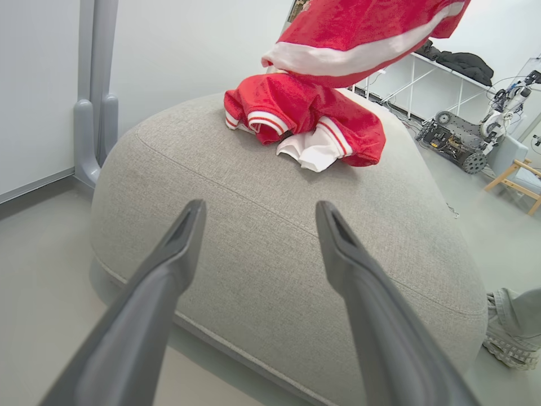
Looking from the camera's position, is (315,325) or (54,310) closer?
(315,325)

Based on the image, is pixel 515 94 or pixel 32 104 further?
pixel 515 94

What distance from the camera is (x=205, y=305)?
0.364 metres

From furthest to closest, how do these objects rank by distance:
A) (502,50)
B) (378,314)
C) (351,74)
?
1. (502,50)
2. (351,74)
3. (378,314)

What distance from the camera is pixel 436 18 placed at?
0.280m

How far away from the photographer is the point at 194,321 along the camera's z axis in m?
0.394

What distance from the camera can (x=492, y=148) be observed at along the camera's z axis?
91.74 inches

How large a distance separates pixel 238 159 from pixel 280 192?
0.068m

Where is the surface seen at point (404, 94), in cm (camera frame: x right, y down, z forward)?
(166.7, -135.4, 345.1)

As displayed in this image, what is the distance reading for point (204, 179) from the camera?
0.321 meters

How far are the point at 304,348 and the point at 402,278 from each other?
14.3 cm

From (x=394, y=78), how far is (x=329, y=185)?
3.727m

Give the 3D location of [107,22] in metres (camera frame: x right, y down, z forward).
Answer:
(-0.307, -0.344, 0.481)

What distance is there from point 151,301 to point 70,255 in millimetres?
568

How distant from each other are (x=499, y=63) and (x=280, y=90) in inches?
150.77

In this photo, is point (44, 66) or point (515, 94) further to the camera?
point (515, 94)

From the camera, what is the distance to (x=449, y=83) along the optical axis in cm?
318.5

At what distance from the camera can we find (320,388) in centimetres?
37.2

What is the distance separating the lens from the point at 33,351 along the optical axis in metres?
0.374

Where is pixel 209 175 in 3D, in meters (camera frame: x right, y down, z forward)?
(-0.072, -0.034, 0.324)

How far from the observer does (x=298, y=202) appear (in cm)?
32.9

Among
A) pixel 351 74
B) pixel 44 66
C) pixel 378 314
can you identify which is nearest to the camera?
pixel 378 314

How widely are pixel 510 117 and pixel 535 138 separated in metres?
0.642
